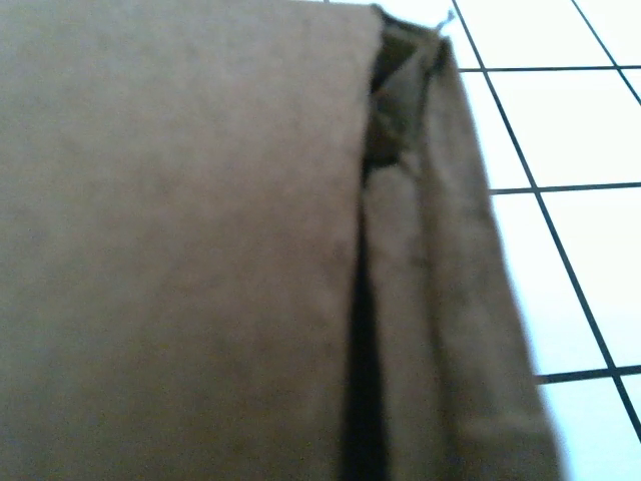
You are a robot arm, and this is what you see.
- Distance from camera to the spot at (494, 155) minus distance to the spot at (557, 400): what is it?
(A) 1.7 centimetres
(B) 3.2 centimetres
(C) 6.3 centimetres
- (C)
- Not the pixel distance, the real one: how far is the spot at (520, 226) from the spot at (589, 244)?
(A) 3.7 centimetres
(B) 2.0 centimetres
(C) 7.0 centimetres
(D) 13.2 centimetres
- (A)
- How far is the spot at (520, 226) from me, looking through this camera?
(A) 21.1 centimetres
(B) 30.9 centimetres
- (A)
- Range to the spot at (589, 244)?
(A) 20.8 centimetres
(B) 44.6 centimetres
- (A)
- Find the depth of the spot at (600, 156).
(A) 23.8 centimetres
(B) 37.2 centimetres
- (A)
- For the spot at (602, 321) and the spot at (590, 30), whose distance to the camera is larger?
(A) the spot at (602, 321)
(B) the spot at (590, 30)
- (B)
